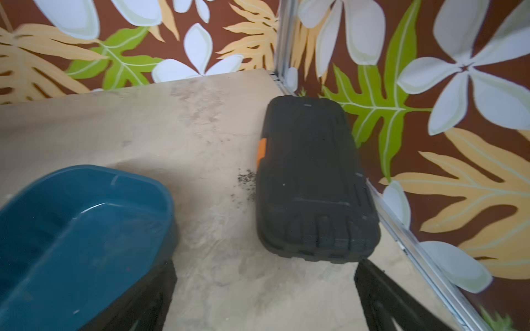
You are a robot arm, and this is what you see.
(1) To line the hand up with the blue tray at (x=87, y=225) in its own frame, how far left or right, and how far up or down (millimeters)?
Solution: left: 229 millimeters; down: 84 millimeters
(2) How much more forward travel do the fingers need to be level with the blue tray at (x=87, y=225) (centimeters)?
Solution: approximately 11.6 centimeters
